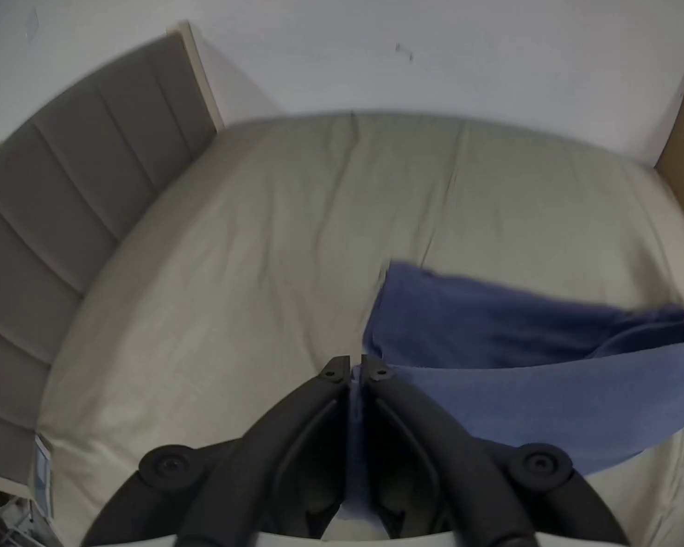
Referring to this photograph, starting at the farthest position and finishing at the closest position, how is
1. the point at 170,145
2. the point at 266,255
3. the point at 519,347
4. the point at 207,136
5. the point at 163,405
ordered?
the point at 207,136, the point at 170,145, the point at 266,255, the point at 163,405, the point at 519,347

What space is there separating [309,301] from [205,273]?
170 mm

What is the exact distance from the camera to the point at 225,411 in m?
0.239

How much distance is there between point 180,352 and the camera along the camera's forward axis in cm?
28.4

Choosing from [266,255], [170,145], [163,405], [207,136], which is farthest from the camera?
[207,136]

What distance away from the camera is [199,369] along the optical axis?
0.884 ft

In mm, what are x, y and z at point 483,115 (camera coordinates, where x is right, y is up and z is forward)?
(365, 405, 534)

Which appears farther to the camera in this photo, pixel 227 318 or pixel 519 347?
pixel 227 318

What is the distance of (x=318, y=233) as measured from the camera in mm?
364

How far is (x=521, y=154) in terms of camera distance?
430 millimetres

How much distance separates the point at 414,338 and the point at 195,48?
0.904 meters

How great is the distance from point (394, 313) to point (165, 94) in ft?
2.395

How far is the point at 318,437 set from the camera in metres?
0.070

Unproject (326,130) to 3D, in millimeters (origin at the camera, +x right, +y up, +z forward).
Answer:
(-40, 332, 555)

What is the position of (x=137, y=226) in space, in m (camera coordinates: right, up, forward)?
(-0.449, 0.092, 0.461)

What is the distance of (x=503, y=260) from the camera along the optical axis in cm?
29.9

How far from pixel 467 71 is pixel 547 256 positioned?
0.492m

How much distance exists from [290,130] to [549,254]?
2.005 ft

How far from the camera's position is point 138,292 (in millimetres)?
351

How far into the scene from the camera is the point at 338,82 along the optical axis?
565 millimetres

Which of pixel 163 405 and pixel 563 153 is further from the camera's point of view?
pixel 563 153

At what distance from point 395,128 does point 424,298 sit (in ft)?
1.413

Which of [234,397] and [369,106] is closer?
[234,397]
